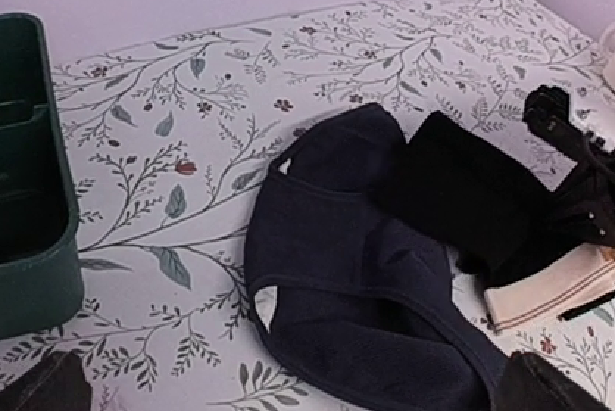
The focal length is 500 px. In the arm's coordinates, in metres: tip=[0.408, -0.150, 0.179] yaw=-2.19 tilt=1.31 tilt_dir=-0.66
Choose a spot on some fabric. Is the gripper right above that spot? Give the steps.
Fabric: at (422, 352)
Going straight down, the gripper lands: below the image
Error right in the image ~ 0.091 m
Error up in the image ~ 0.072 m
Image right, in the arm's axes = (cos(yaw), sin(yaw)) = (cos(-2.19), sin(-2.19)) = (-0.580, -0.814)
Image up, in the arm's axes = (-sin(yaw), cos(yaw)) = (0.814, -0.580)
Move = error right * image right + error up * image up = 0.091 * (-0.580, -0.814) + 0.072 * (0.814, -0.580) = (0.006, -0.116) m
Target = tip + move = (0.408, -0.150) + (0.006, -0.116) = (0.414, -0.266) m
Length of the move = sqrt(0.006**2 + (-0.116)**2) = 0.116 m
Lined up (within 0.02 m)? 0.116 >= 0.02, so no
